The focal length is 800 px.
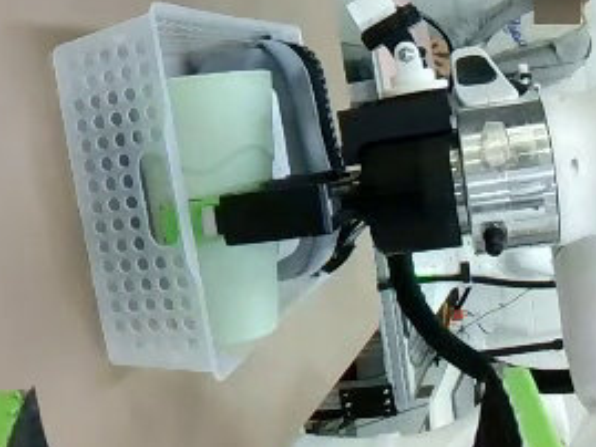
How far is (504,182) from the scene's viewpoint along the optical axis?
0.414 metres

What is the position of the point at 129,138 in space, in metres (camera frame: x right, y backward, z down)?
(-0.093, -0.439, -0.047)

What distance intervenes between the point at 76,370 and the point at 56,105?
0.514 feet

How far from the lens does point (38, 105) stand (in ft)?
1.427

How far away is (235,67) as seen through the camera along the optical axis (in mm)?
607

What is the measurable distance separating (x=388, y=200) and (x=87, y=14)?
23.3cm

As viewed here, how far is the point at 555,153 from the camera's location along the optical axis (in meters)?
0.409

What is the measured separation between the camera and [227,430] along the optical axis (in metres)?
0.638

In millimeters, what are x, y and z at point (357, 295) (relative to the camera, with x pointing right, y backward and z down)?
(82, -1089, 98)

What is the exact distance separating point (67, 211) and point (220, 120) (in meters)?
0.104

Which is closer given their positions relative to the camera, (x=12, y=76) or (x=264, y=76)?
(x=12, y=76)

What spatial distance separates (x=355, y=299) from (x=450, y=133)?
679mm

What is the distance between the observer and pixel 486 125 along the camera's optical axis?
42.3 cm

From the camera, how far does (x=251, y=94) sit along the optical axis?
1.522 feet

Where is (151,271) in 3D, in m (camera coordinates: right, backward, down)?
(-0.082, -0.451, 0.028)

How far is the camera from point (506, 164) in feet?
1.355

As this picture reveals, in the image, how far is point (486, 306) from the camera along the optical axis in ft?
10.805

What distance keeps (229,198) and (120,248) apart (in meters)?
0.080

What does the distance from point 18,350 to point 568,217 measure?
29.9 cm
